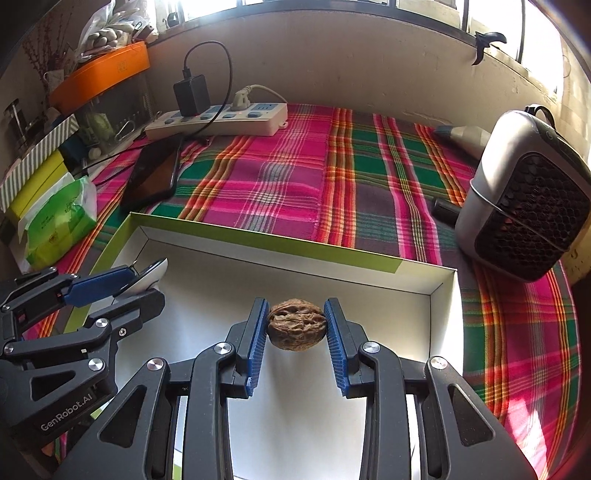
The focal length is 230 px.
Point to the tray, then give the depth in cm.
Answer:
[281, 247], 13.4 cm

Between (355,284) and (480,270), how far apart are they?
0.392 ft

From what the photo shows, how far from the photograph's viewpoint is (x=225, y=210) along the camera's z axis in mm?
193

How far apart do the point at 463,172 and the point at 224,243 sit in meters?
0.308

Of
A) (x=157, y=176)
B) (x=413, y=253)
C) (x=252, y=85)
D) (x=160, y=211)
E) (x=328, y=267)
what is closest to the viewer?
(x=328, y=267)

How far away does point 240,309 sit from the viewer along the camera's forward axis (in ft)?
0.454

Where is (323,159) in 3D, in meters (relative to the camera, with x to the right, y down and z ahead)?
(0.033, -0.099, 0.239)

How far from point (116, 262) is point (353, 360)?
180 mm

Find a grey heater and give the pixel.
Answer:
(525,199)

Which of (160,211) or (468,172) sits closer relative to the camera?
(160,211)

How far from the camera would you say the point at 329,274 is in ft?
0.471

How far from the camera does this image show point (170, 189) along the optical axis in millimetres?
208

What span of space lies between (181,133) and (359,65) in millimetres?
322

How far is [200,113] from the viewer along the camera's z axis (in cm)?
29.7

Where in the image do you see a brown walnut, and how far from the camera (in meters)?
(296, 324), 0.101 meters

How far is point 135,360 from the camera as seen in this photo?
0.115 m

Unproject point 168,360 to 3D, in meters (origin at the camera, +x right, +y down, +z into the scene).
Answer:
(-0.081, 0.072, 0.117)

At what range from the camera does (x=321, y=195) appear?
20.0 centimetres

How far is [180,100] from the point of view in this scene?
10.69 inches

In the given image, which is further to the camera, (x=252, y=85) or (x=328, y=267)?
(x=252, y=85)
